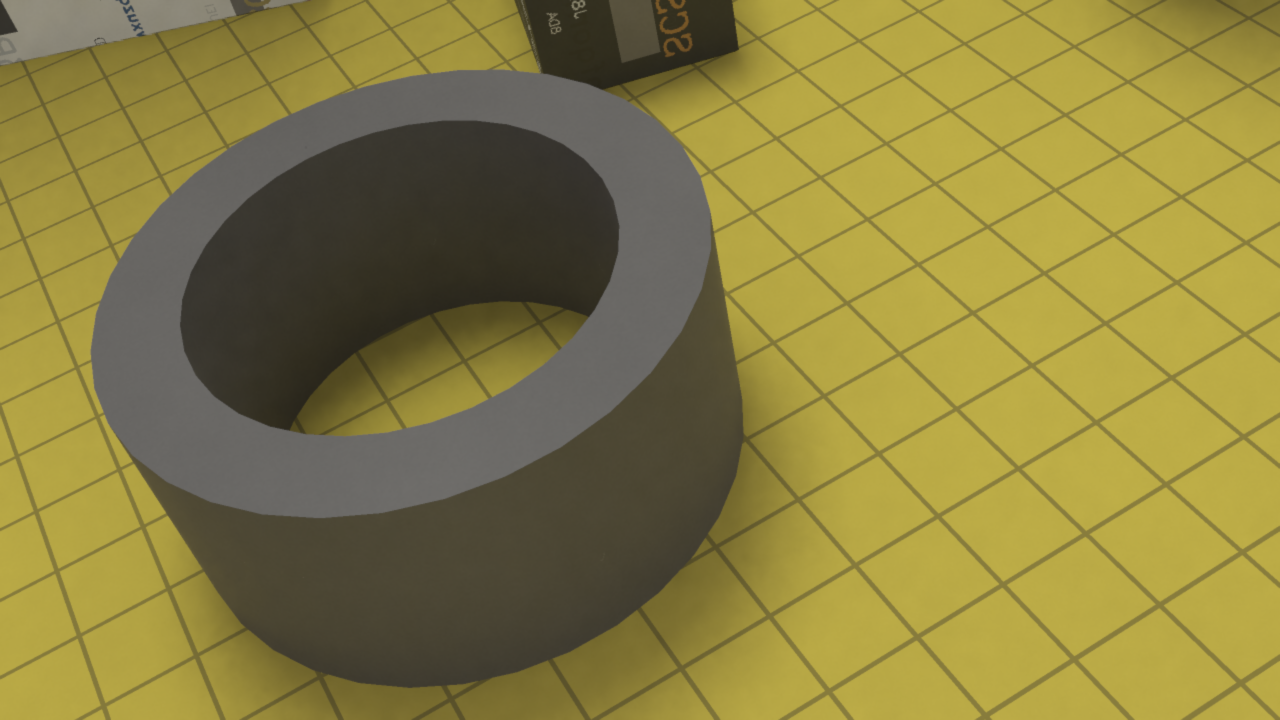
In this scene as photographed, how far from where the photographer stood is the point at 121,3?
0.40 metres

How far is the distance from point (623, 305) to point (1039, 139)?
12.7 centimetres

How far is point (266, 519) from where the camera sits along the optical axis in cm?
22.1

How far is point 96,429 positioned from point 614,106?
12.7cm

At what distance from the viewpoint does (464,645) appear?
0.798 ft

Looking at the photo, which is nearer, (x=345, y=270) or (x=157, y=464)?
(x=157, y=464)

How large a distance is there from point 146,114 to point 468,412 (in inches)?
7.76

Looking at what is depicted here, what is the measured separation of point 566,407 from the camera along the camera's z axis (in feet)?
0.74

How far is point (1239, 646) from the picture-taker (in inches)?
9.17

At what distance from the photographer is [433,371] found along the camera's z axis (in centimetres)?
30.2

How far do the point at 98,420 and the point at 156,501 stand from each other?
29 mm

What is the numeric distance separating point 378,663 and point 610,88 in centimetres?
16.3

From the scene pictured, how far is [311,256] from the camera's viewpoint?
29.0 cm

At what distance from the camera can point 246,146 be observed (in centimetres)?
28.3

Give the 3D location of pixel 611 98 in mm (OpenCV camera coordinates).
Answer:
(-5, -48, 275)

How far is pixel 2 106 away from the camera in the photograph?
0.40 meters

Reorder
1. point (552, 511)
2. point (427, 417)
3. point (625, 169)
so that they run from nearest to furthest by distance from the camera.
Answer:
1. point (552, 511)
2. point (625, 169)
3. point (427, 417)

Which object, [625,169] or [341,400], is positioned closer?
[625,169]

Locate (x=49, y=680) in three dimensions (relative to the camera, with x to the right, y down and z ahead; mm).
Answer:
(-105, 57, 266)

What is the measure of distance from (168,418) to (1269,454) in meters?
0.18

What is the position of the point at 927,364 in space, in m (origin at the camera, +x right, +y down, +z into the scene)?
(0.054, 0.001, 0.282)

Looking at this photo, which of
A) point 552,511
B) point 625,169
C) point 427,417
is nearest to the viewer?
point 552,511
